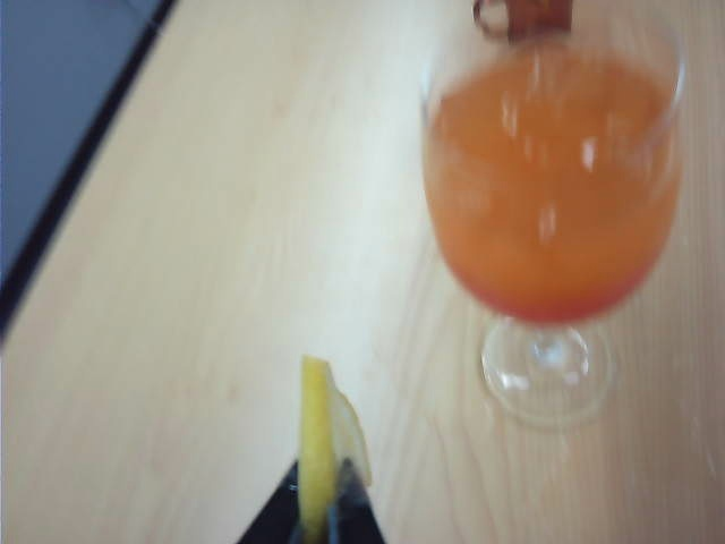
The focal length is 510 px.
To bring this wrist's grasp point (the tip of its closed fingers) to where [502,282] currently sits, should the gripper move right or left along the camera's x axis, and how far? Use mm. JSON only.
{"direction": "right", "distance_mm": 49}

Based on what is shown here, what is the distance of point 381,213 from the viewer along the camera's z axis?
38.6 cm

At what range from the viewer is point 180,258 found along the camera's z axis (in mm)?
421

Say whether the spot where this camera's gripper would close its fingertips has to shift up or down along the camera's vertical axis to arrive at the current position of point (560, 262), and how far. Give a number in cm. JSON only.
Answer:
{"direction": "up", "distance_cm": 4.1}

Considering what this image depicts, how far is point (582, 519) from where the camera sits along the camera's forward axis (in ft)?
0.851

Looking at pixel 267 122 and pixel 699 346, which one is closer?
pixel 699 346

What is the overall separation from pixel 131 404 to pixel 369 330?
180 millimetres

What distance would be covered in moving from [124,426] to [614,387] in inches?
12.57

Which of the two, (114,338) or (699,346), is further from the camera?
(114,338)

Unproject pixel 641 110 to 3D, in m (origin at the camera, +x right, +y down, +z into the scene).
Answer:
(0.074, -0.045, 0.142)

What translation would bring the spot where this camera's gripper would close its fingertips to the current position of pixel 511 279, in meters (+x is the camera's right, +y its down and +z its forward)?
(0.050, -0.036, 0.056)

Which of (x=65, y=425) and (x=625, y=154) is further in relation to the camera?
(x=65, y=425)

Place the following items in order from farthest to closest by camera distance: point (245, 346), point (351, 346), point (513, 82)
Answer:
point (245, 346)
point (351, 346)
point (513, 82)

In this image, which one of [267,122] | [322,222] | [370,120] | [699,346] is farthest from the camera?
[267,122]

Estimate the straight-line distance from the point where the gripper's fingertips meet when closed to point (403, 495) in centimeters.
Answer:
21.4

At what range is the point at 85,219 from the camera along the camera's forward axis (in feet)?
1.572

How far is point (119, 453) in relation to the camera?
13.87 inches

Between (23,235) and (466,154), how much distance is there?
1764mm

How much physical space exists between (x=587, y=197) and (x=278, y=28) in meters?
0.490

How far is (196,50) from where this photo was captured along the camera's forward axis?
55.9cm

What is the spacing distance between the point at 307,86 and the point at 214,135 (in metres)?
0.098

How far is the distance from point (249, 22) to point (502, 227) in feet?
1.693

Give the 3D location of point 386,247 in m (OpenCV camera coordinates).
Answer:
(0.011, -0.019, 0.370)

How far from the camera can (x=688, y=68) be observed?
1.213 feet

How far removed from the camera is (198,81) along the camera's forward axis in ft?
1.744

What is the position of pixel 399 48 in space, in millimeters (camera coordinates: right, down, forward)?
(25, -204, 468)

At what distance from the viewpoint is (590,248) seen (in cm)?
13.6
